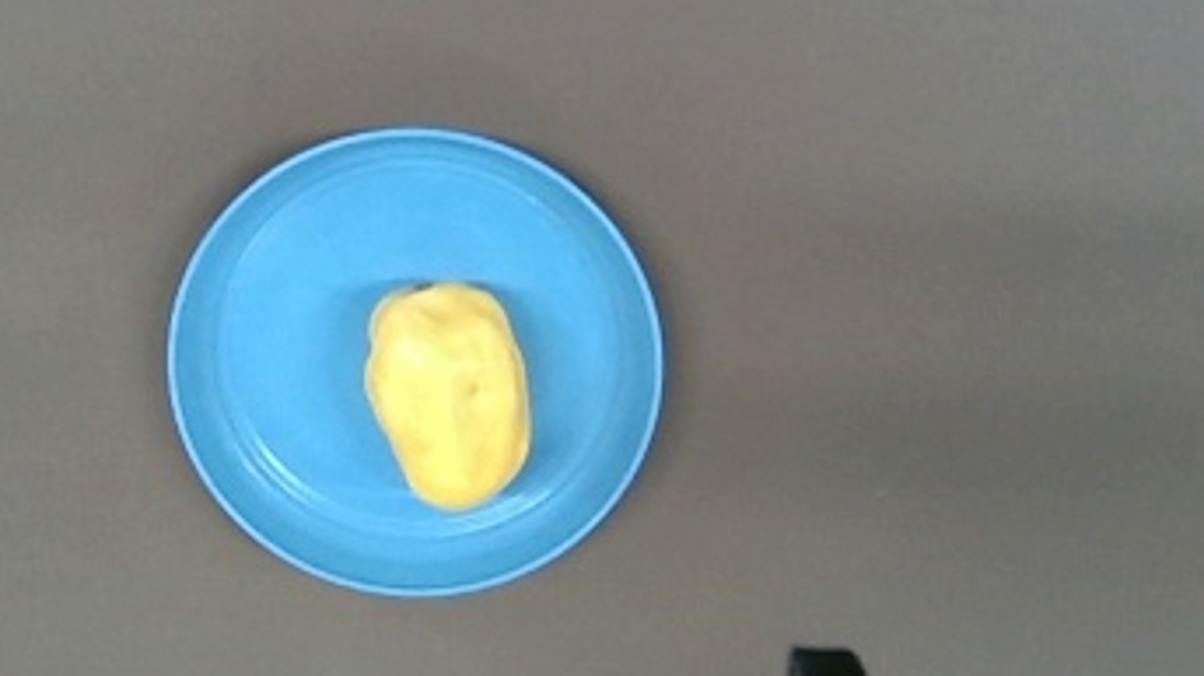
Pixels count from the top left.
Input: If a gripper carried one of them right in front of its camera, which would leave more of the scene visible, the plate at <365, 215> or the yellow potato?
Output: The yellow potato.
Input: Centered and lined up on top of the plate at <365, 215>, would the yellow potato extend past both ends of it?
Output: No.
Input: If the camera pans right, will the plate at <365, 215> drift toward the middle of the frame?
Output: No.
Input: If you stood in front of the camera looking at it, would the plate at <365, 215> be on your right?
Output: Yes.
